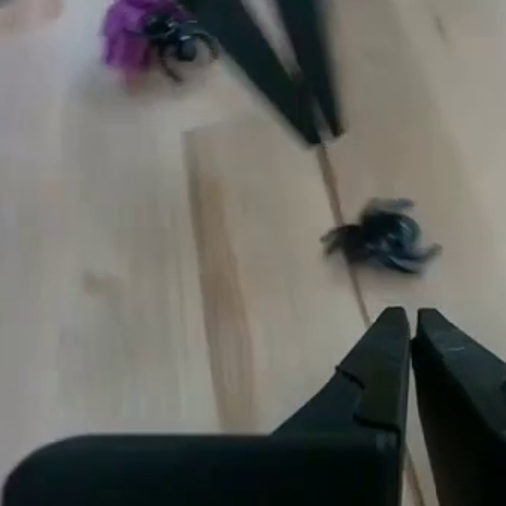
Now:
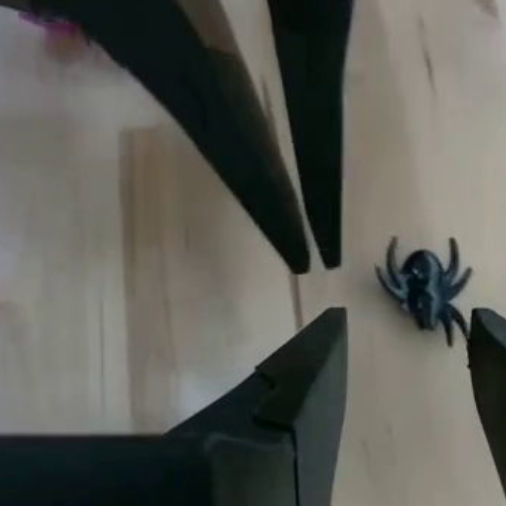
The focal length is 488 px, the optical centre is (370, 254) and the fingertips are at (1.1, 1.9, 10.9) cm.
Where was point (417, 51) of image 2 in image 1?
[429, 20]
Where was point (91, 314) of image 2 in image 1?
[172, 281]
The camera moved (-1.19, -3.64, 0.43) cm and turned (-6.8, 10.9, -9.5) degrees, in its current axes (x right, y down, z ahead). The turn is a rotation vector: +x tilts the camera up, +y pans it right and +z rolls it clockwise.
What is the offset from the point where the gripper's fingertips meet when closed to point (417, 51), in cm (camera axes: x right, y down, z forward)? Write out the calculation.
Same point in image 1: (429, 20)
Lens distortion: small
With the camera's turn undone = (429, 20) rotated by (6.8, -10.9, 9.5) degrees = (382, -46)
Disparity in y = -46 - 51 = -97 px
Pixels from centre = -46 - 254 = -300 px
Depth = (focal length × move down - pixels from centre × move ahead) / disparity = (488 × (-3.64) - (-300) × 0.43) / (-97) = (-1776.32 - (-129)) / (-97) = -1647.32 / (-97) = 17.0 cm
Right of the camera = (x - centre x) × depth / focal length = (417 - 370) × 17.0 / 488 = 1.6 cm
Down from the camera = (y - centre y) × depth / focal length = (51 - 254) × 17.0 / 488 = -7.1 cm
From the fingertips = (right, down, depth) - fingertips = (1.6, -7.1, 17.0) - (1.1, 1.9, 10.9) = (0.5, -9.0, 6.1) cm
Between the fingers? no
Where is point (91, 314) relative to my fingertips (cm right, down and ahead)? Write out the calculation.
Same point in image 1: (172, 281)
Lens distortion: small
With the camera's turn undone = (172, 281) rotated by (6.8, -10.9, 9.5) degrees = (55, 178)
Disparity in y = 178 - 314 = -136 px
Pixels from centre = 178 - 254 = -76 px
Depth = (focal length × move down - pixels from centre × move ahead) / disparity = (488 × (-3.64) - (-76) × 0.43) / (-136) = (-1776.32 - (-32.68)) / (-136) = -1743.64 / (-136) = 12.8 cm
Right of the camera = (x - centre x) × depth / focal length = (91 - 370) × 12.8 / 488 = -7.3 cm
Down from the camera = (y - centre y) × depth / focal length = (314 - 254) × 12.8 / 488 = 1.6 cm
From the fingertips = (right, down, depth) - fingertips = (-7.3, 1.6, 12.8) - (1.1, 1.9, 10.9) = (-8.4, -0.3, 1.9) cm
Between the fingers? no
